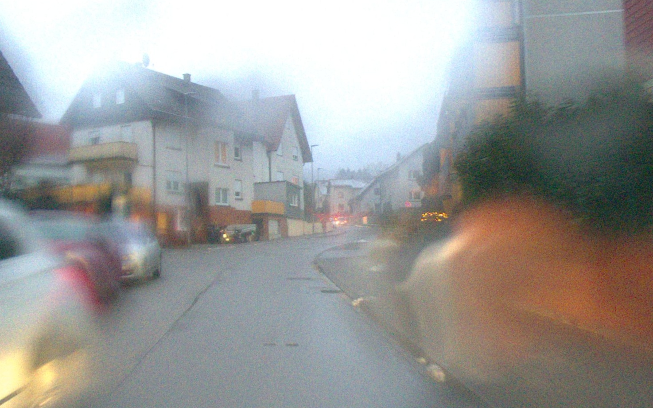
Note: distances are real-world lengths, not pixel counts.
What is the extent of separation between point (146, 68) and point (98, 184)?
8605 mm

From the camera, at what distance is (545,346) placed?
8028mm

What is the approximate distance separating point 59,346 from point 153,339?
5.01 m

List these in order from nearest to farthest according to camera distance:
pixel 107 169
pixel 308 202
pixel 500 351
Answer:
pixel 500 351 < pixel 107 169 < pixel 308 202

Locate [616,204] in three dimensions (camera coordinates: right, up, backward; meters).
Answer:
(3.41, -0.01, -8.41)

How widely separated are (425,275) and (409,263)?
328cm

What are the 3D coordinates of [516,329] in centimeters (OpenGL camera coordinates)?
(249, -157, -935)

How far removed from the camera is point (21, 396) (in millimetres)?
4131

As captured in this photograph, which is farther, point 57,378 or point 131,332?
point 131,332

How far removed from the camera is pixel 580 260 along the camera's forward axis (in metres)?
9.59

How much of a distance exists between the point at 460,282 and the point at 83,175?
38835mm

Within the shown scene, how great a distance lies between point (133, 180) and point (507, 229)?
38.4m

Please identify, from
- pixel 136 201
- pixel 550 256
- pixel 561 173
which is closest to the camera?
pixel 561 173

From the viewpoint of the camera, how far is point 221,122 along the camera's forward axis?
50.5 m

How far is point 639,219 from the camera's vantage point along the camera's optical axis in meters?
9.46

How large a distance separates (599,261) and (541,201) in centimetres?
167

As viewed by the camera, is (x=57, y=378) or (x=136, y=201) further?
(x=136, y=201)

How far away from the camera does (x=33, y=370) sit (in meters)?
4.36

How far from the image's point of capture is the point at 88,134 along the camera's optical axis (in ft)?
162

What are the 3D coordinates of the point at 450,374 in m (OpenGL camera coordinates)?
(1.23, -1.61, -7.06)

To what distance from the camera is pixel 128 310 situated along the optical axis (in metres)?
12.4

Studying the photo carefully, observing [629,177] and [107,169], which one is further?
[107,169]

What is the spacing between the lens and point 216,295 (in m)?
15.3
